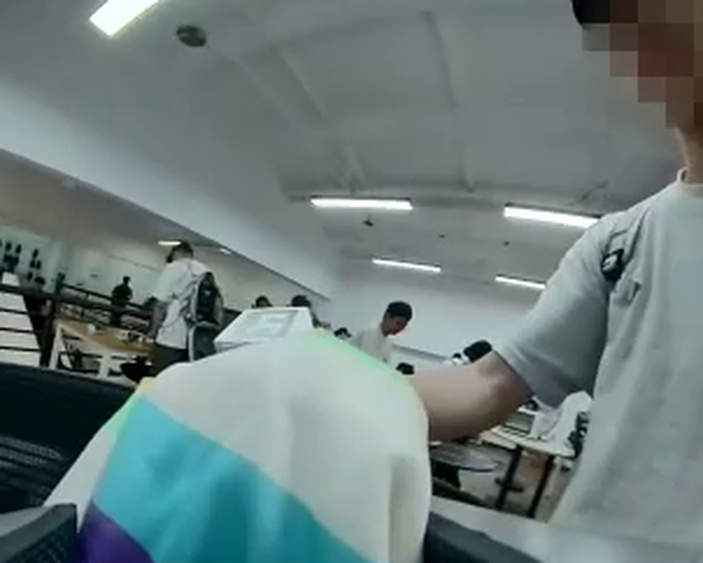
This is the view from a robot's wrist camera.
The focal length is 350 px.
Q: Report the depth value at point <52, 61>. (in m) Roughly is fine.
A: 2.14 m
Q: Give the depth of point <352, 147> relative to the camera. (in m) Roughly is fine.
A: 4.55 m
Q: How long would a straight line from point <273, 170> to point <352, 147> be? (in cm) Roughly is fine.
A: 140 cm
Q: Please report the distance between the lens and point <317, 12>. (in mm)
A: 2584 mm
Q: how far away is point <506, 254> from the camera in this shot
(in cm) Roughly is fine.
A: 676 cm
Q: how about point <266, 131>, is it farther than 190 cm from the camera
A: Yep
